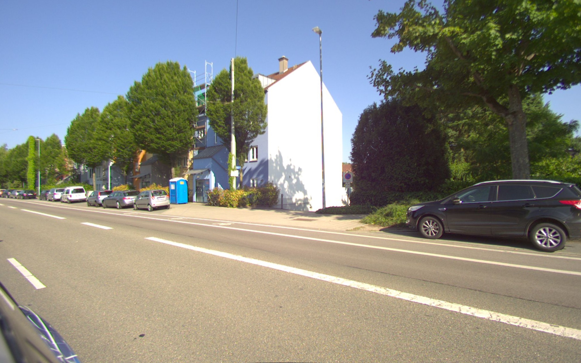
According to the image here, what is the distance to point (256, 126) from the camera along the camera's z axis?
21.6 m

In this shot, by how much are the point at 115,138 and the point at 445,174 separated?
114 feet

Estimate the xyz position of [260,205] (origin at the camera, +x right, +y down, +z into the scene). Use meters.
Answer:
(-1.95, 1.89, 23.53)

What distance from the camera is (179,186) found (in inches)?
1036

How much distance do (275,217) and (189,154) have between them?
19880 mm

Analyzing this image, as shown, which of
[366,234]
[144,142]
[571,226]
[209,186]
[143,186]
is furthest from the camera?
[143,186]

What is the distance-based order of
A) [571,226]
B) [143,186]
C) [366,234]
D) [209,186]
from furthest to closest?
1. [143,186]
2. [209,186]
3. [366,234]
4. [571,226]

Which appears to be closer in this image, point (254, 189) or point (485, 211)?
point (485, 211)

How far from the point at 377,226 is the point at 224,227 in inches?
235

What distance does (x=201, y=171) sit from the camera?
26.0 m

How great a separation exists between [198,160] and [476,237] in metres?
22.8

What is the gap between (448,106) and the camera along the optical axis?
43.2 feet

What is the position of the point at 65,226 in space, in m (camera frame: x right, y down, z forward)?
(-8.61, 1.75, 11.77)

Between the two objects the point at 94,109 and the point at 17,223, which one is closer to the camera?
the point at 17,223

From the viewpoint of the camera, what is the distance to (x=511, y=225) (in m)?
7.64

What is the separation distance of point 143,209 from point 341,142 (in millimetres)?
21051

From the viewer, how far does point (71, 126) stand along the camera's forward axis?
4229cm

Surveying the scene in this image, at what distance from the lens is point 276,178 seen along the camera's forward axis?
25.4 metres

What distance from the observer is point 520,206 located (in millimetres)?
7558

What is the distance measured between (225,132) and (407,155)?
13.6m

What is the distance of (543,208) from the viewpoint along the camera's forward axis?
728 cm

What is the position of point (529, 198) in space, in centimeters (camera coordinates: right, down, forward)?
(599, 43, 742)

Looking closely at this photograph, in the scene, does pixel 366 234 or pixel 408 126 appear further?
pixel 408 126
